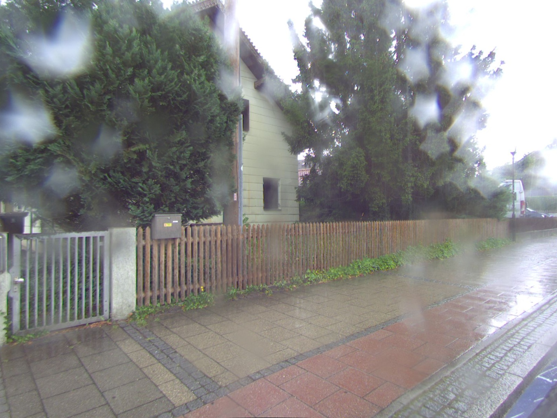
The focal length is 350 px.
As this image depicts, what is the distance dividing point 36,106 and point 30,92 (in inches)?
7.2

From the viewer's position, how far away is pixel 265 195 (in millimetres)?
12520

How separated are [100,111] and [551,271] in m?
9.22

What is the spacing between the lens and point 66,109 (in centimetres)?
378

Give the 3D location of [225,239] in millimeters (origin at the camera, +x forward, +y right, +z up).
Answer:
(5242, -802, -444)

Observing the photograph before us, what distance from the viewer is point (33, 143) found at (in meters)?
3.82

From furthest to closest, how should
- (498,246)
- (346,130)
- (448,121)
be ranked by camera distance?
(498,246), (346,130), (448,121)

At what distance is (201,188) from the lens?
5528 millimetres

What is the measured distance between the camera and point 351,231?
733cm

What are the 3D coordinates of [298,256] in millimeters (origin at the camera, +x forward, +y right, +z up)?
(7273, 419, -965)

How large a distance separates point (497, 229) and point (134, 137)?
45.4ft

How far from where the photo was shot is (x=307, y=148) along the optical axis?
10.9 meters

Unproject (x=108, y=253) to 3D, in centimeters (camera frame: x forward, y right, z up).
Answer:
(408, -203, -51)

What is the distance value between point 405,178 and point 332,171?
6.65ft

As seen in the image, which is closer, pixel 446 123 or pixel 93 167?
pixel 93 167

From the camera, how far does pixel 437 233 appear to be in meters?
10.0

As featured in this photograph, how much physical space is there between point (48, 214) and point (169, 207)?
1.72 metres

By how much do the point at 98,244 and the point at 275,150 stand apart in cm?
933

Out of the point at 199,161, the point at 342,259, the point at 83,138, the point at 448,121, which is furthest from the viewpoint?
the point at 448,121

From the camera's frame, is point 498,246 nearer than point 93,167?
No

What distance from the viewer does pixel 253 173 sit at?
1205 cm

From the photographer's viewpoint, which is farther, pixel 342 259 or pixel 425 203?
pixel 425 203

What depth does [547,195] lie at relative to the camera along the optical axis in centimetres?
2754
